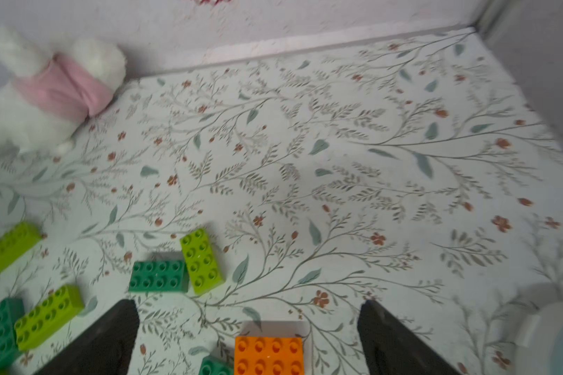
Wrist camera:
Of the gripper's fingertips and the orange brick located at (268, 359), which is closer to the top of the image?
The gripper's fingertips

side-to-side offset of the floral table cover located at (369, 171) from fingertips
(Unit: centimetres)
Right by 15.8 centimetres

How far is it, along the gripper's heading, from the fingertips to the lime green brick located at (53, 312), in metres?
0.116 metres

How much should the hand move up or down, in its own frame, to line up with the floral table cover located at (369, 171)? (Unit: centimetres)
Down by 4.2 centimetres

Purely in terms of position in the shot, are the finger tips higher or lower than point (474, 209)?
Lower

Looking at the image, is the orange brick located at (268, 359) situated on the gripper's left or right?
Right

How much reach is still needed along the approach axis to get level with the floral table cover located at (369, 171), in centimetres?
22.5 centimetres

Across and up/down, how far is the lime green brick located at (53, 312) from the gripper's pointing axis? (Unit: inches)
Left by 9.0 inches; down by 6.4 inches

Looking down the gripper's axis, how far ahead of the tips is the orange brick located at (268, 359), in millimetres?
65 millimetres

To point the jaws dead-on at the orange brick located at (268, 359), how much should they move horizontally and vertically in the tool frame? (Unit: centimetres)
Right by 1.8 centimetres; down by 15.1 centimetres

